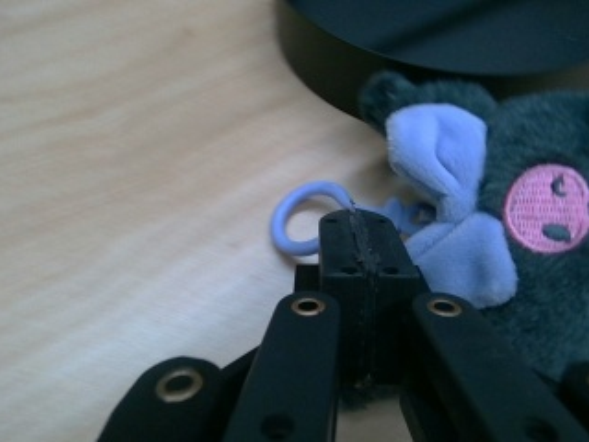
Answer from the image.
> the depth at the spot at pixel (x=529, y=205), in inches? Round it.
3 inches
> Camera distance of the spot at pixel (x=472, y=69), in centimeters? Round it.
16 centimeters
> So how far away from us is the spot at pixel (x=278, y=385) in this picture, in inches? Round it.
2 inches
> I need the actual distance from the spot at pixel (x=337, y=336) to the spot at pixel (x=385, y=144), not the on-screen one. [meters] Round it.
0.10 meters
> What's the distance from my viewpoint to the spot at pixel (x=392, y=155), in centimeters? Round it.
10 centimeters
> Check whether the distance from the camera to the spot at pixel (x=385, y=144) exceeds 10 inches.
No
